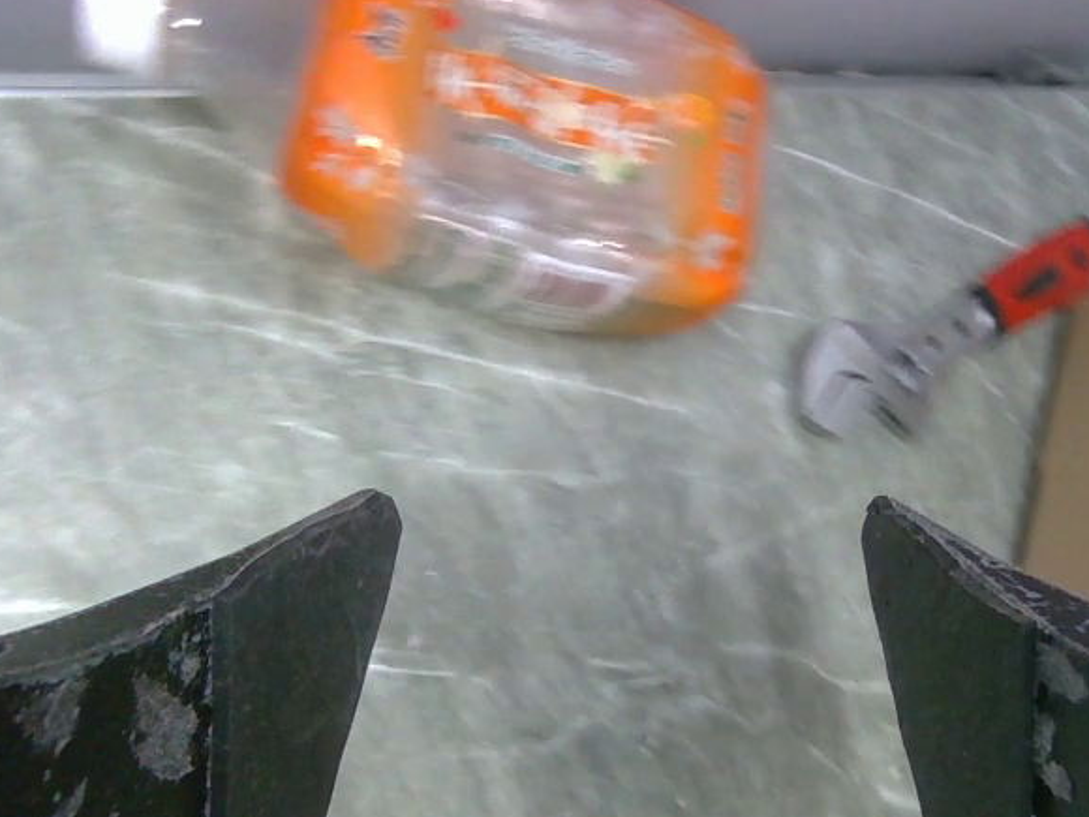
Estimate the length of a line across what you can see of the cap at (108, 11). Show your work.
True size ≈ 2.1 cm
Edges: (75, 8), (163, 18)
Size in the image = sqrt((163 - 75)^2 + (18 - 8)^2) = 89 px
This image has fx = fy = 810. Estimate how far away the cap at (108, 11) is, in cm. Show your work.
Depth = focal length * true size / size in the image = 810 * 2.1 / 89 = 19.1 cm
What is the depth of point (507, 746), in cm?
27.6
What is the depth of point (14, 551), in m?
0.221
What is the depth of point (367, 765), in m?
0.255
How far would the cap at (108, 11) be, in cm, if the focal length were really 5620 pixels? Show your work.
Depth = focal length * true size / size in the image = 5620 * 2.1 / 89 = 132.6 cm
